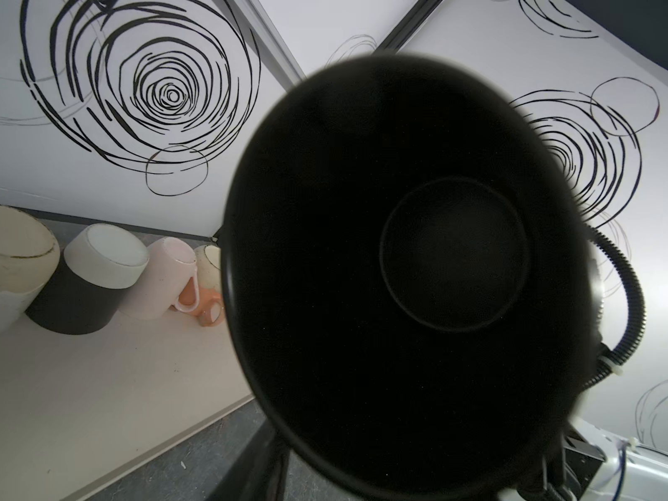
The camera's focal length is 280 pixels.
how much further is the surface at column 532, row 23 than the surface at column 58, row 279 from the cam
28.0 cm

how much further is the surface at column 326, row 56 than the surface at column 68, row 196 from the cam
12.9 cm

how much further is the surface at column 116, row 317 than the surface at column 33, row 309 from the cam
7.6 cm

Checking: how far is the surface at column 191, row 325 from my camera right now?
49.5 cm

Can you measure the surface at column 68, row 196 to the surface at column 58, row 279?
23.1 cm

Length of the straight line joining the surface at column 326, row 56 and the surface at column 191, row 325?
56.8 cm

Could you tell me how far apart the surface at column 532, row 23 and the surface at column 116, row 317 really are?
95.0 cm

